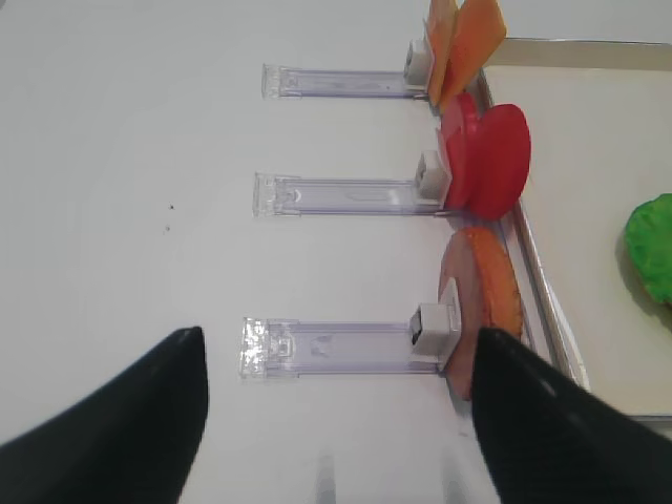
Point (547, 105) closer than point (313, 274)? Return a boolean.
False
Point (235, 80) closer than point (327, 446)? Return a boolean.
False
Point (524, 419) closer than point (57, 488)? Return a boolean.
False
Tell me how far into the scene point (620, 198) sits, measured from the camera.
0.412 m
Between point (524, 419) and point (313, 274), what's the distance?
0.276 m
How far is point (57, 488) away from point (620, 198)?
0.439 m
